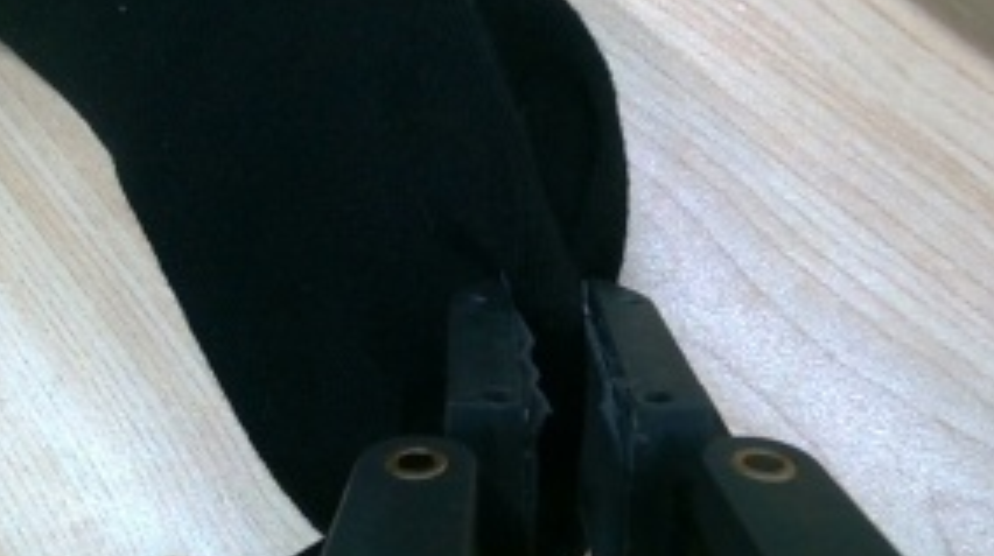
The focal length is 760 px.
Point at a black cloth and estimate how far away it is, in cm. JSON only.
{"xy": [337, 82], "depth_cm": 11.6}
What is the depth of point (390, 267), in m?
0.11
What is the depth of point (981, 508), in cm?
11.7
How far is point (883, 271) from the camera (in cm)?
12.5
